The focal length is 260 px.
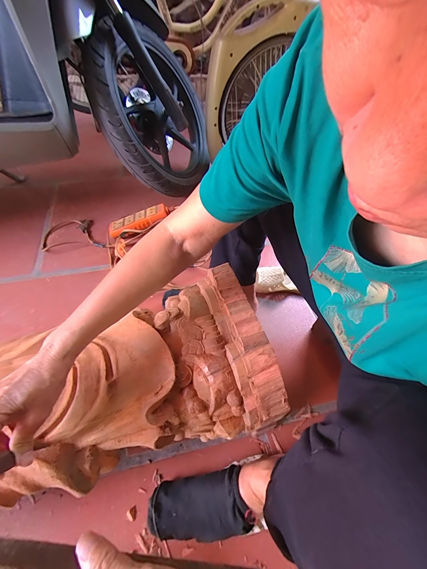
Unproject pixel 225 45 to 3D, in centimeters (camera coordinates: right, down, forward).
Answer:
(3.6, -71.0, 77.7)

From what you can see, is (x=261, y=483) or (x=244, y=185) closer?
(x=244, y=185)

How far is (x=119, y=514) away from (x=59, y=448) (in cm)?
17.9

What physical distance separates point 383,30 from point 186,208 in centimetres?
28.7

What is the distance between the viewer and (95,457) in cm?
38.1

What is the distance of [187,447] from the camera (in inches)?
19.71

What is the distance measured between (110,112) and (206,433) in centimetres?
80.3

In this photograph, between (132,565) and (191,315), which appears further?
(191,315)

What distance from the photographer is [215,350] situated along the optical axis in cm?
41.7

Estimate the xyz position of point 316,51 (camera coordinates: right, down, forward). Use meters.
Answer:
(0.073, -0.166, 0.186)

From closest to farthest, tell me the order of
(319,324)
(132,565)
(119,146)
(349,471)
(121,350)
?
(349,471) → (132,565) → (121,350) → (319,324) → (119,146)

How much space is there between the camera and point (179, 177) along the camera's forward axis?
94.1 cm

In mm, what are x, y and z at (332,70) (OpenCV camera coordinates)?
(37, -67, 82)

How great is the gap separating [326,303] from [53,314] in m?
0.66

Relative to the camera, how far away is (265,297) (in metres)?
0.74

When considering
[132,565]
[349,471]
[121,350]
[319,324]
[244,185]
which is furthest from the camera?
[319,324]

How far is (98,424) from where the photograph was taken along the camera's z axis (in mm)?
379

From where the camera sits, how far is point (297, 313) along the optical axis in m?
0.70

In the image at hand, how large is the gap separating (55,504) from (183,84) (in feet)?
4.31

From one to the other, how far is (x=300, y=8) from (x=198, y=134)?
1.622 ft

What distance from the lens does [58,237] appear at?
831 mm

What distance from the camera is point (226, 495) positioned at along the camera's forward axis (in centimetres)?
41.3

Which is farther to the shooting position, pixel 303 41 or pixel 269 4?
pixel 269 4
